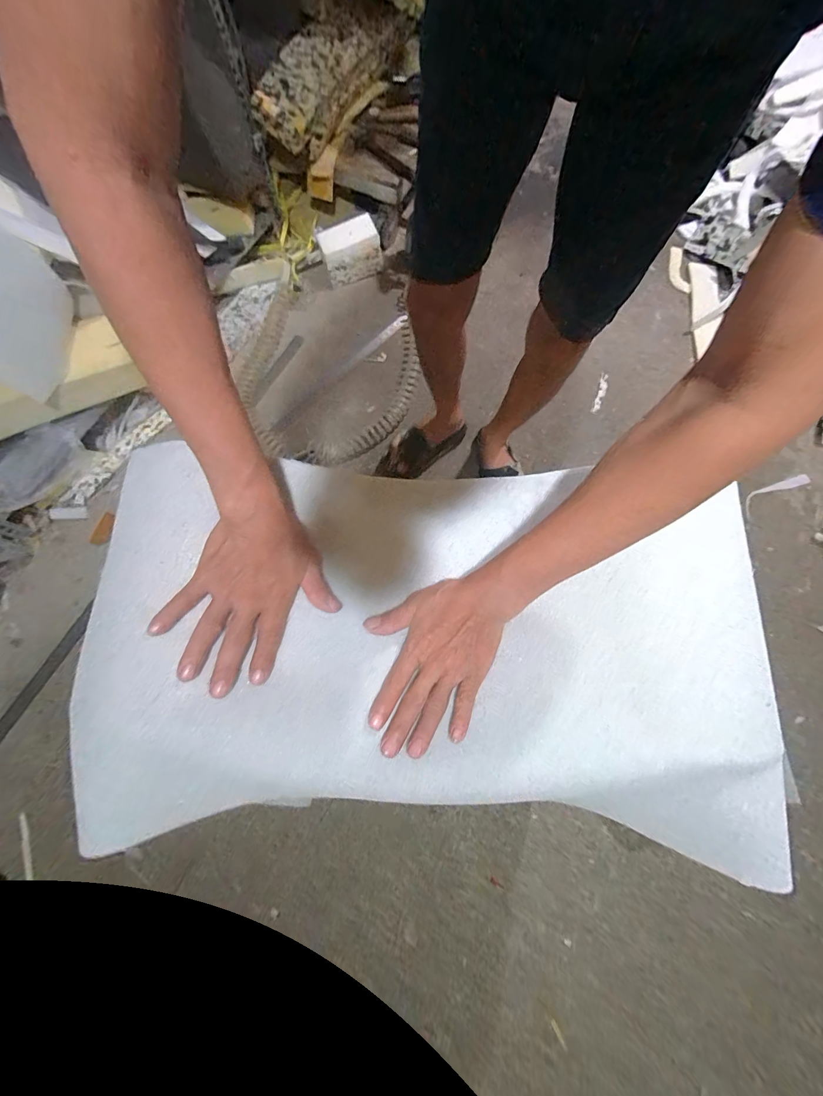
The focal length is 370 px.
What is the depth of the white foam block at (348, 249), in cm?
113.0
